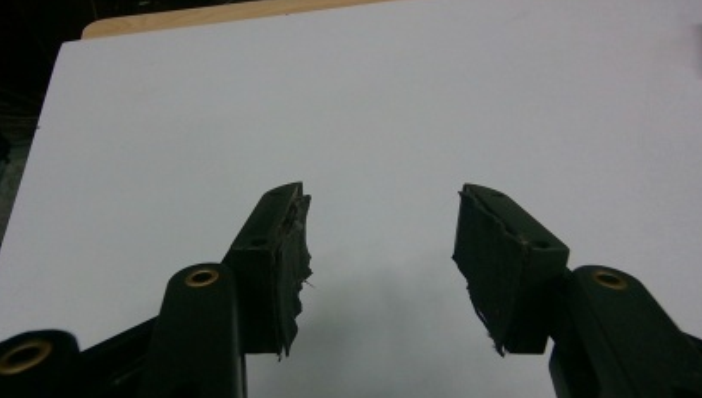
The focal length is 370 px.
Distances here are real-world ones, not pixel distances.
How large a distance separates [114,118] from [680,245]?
0.352 metres

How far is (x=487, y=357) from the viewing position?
0.154m

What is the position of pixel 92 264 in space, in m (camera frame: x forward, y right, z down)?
(0.179, -0.126, 0.032)

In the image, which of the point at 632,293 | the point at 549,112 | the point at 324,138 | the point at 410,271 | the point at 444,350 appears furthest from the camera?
the point at 549,112

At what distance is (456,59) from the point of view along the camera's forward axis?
321 mm

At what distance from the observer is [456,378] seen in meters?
0.149

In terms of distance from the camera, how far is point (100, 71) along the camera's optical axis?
0.974 feet

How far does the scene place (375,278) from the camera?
0.178 metres

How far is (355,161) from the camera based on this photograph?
0.233 m

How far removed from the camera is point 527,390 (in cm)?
14.6

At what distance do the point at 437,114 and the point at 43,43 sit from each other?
1.317 meters

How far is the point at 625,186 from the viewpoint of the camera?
22.3cm

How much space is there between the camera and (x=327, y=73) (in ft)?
0.988

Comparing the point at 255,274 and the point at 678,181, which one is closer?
the point at 255,274

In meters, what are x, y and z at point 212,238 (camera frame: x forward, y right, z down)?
(0.192, -0.071, 0.020)

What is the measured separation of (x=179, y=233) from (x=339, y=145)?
0.357 feet

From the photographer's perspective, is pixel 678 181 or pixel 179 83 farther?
pixel 179 83

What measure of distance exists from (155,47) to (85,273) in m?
0.228

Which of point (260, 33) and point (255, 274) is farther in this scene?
point (260, 33)

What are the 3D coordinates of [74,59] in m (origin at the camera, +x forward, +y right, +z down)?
(0.308, -0.231, -0.116)

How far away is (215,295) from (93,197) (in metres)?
0.189

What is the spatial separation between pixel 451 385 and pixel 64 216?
0.212 m

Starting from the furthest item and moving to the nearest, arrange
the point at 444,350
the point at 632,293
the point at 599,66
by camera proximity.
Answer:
the point at 599,66 → the point at 444,350 → the point at 632,293
